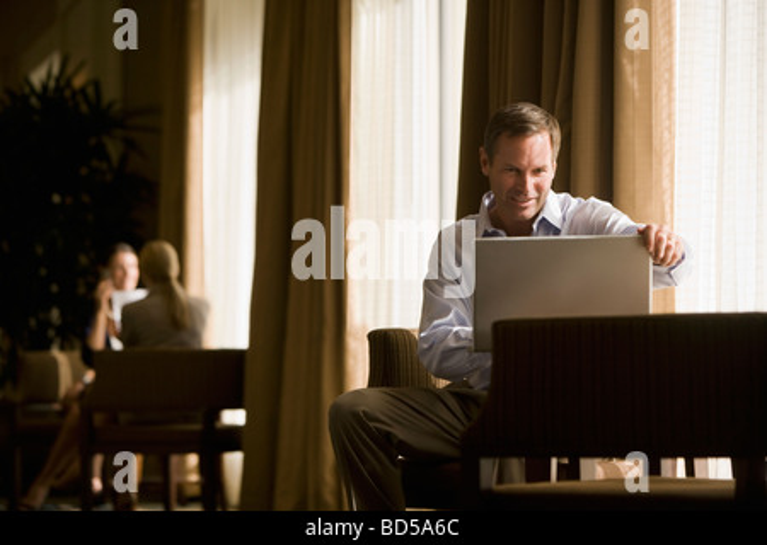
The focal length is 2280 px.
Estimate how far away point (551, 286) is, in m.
4.647
